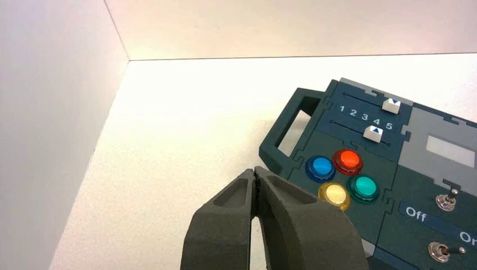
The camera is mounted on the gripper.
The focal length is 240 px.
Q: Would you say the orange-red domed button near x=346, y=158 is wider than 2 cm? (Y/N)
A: Y
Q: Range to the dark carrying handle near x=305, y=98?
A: 34.2 cm
